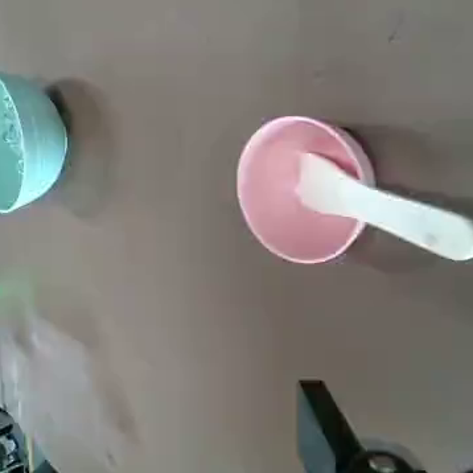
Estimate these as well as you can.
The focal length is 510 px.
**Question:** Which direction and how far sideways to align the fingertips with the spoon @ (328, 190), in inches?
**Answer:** 5.1 inches to the right, roughly.

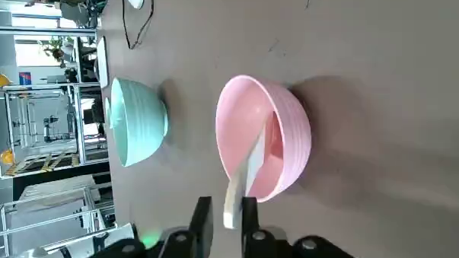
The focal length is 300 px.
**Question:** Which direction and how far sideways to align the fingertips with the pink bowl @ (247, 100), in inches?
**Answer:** 0.4 inches to the right, roughly.

